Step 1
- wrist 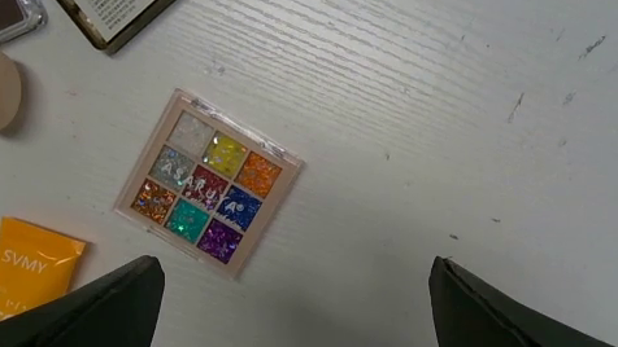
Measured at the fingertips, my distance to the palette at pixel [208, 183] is 116 mm.
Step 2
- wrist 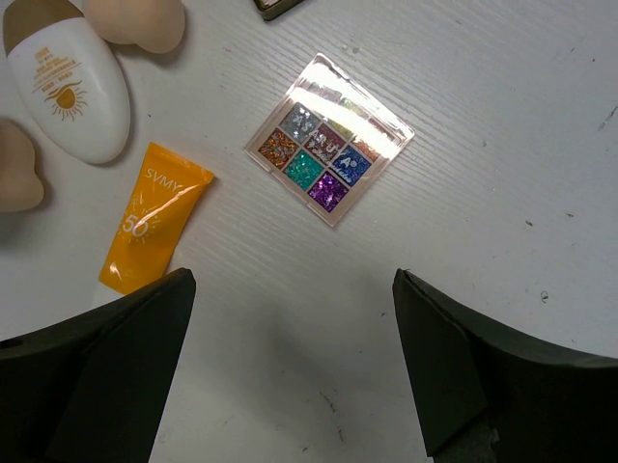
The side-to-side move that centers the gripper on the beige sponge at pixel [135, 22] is 86 mm left.
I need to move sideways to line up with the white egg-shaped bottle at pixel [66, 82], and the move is 133 mm left.
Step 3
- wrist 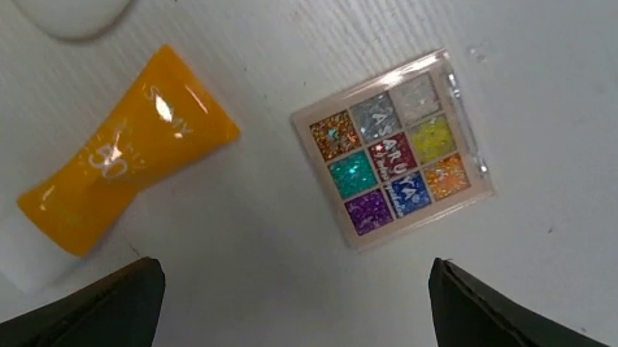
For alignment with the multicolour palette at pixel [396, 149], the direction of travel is right.
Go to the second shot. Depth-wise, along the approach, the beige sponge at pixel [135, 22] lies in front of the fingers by 131 mm.
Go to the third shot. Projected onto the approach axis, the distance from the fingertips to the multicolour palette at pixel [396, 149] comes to 84 mm.
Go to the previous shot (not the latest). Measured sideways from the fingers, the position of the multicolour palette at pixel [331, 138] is 18 mm right.
